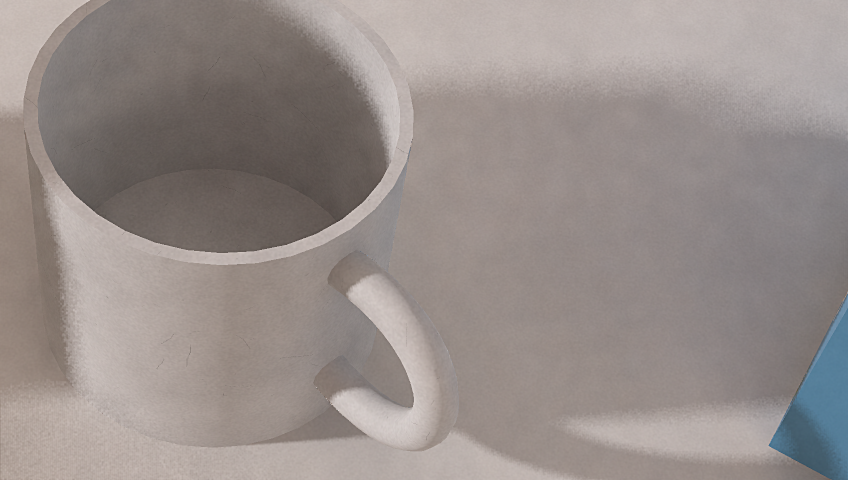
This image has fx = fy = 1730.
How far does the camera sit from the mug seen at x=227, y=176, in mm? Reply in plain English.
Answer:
The range from the camera to the mug seen at x=227, y=176 is 459 mm.
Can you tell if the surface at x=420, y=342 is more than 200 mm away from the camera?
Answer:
yes
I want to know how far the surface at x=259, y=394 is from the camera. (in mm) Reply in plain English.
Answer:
The z-distance from the camera to the surface at x=259, y=394 is 400 mm.
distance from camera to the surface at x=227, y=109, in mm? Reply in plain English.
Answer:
The surface at x=227, y=109 lies at roughly 440 mm from the camera.
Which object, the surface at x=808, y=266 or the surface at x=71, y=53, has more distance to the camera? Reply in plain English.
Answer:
From the camera's viewpoint, the farther of the surface at x=808, y=266 and the surface at x=71, y=53 is the surface at x=808, y=266.
